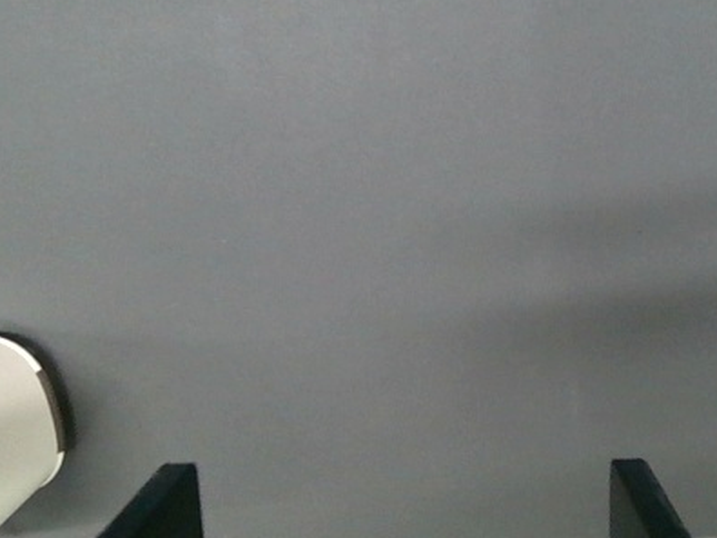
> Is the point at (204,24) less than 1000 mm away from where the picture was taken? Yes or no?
yes
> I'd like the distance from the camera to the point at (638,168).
Around 478 mm.
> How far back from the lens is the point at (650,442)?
I'd say 534 mm.
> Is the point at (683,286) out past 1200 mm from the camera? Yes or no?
no
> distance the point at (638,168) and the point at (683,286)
It comes to 96 mm.
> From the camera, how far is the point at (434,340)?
Depth: 537 mm.
